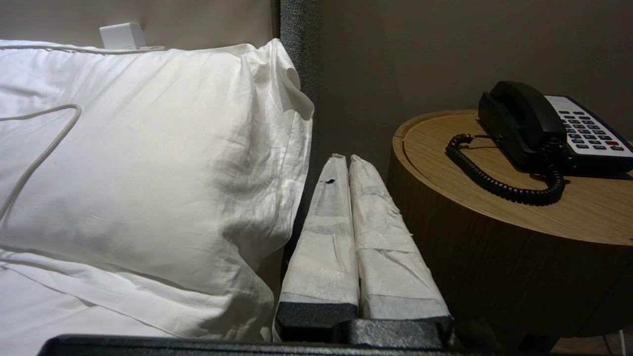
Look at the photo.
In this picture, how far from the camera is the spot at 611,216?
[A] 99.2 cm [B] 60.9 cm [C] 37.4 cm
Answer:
[C] 37.4 cm
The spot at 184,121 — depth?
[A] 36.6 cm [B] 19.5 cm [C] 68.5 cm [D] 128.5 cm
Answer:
[A] 36.6 cm
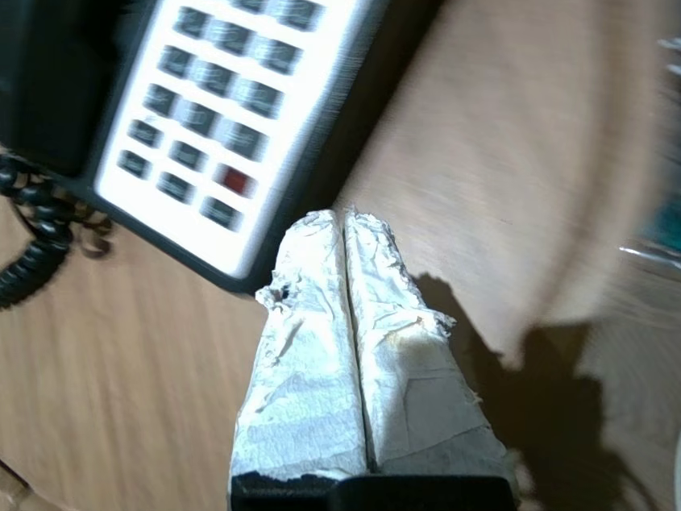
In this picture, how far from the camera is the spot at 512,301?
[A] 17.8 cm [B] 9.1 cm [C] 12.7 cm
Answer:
[A] 17.8 cm
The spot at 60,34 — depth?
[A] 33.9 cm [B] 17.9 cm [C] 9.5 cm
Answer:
[B] 17.9 cm
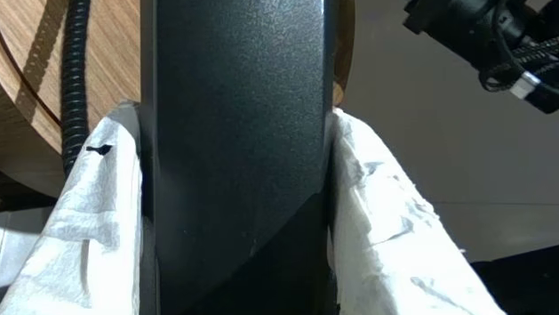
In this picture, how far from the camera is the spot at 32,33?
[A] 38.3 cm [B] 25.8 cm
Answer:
[A] 38.3 cm
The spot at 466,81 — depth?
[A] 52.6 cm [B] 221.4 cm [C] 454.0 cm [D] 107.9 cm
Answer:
[D] 107.9 cm
